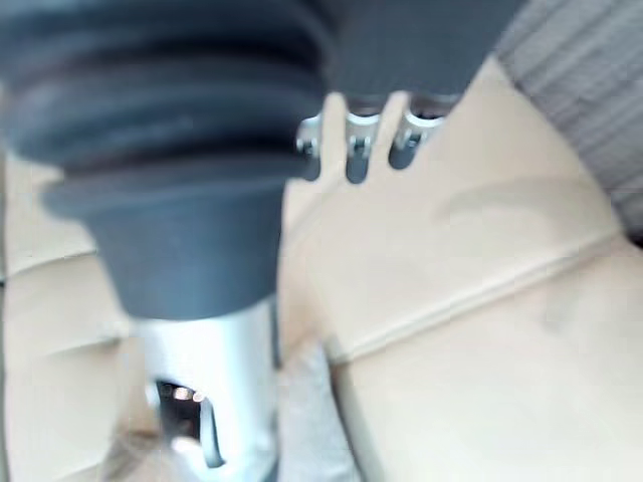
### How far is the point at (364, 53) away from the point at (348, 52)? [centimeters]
0.4 centimeters

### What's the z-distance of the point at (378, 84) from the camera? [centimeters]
7.8 centimeters

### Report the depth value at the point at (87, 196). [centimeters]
5.5 centimeters

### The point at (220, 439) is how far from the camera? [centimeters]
8.3 centimeters

